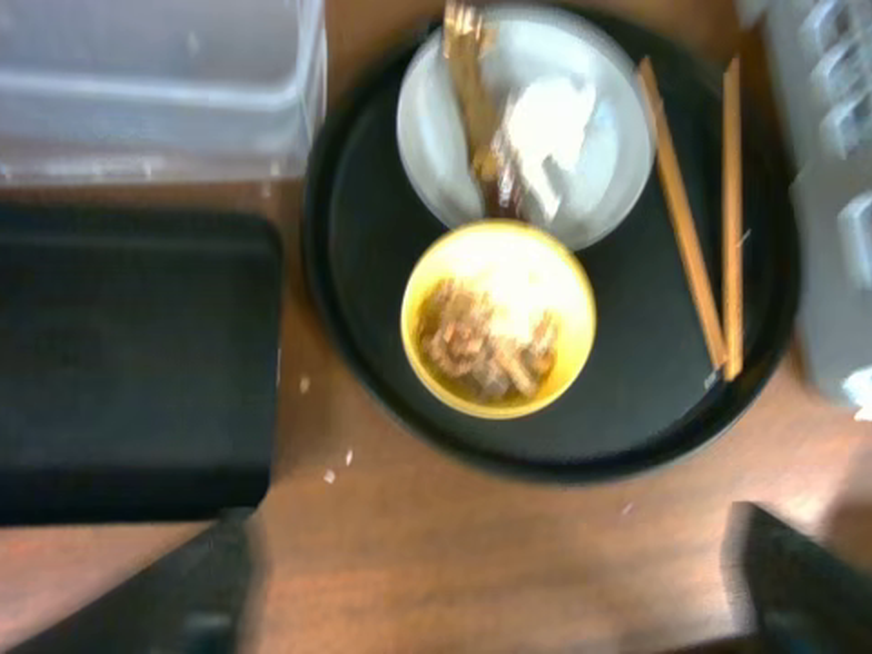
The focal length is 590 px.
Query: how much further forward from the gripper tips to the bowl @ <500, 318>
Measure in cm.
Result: ~29.1 centimeters
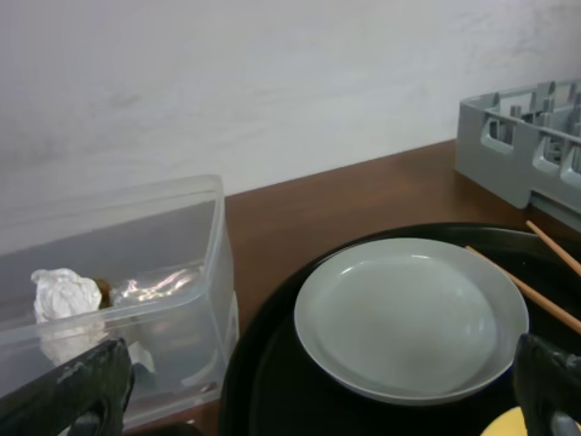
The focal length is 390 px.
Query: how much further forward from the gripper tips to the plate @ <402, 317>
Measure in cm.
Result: ~20.0 centimeters
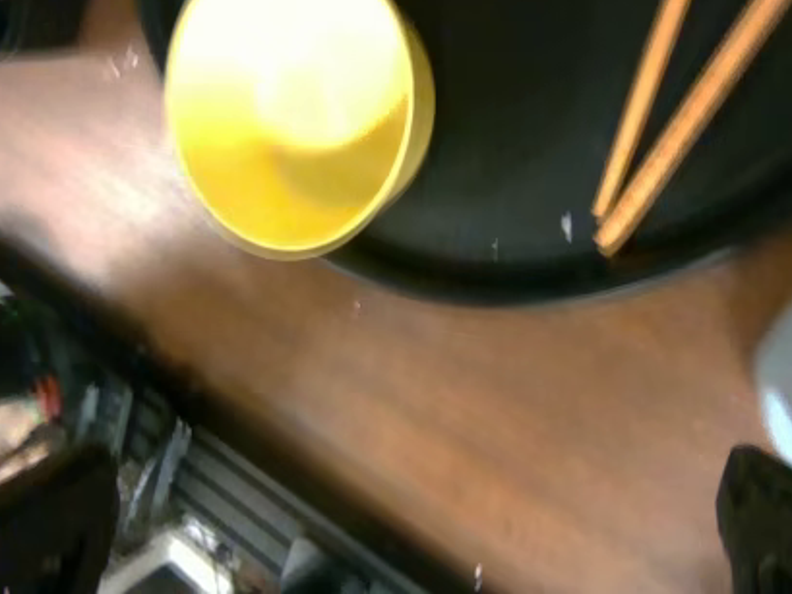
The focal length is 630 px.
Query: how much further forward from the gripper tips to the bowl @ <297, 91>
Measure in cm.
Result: ~22.6 centimeters
